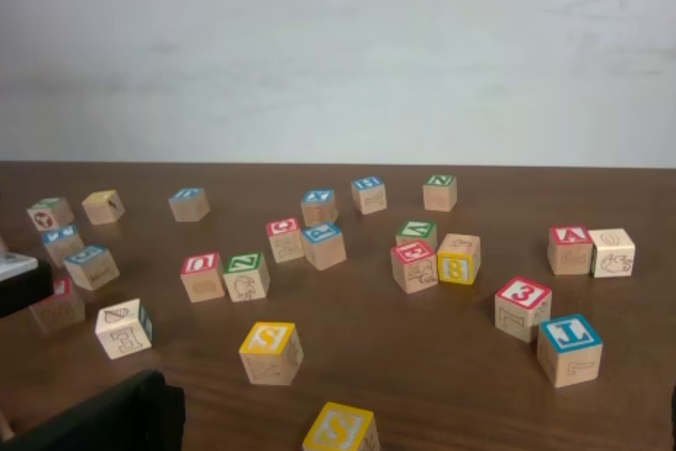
- What's the green-faced cube at x=248, y=272's width? Roughly is fine. Answer in a sentence.
- The estimated width of the green-faced cube at x=248, y=272 is 35 millimetres.
- I need to know which is nearer the camera, the green-faced cube at x=248, y=272 or the red-and-white cube at x=523, y=298. Answer in a sentence.
- When the green-faced cube at x=248, y=272 and the red-and-white cube at x=523, y=298 are compared by distance to the camera, the closer is the red-and-white cube.
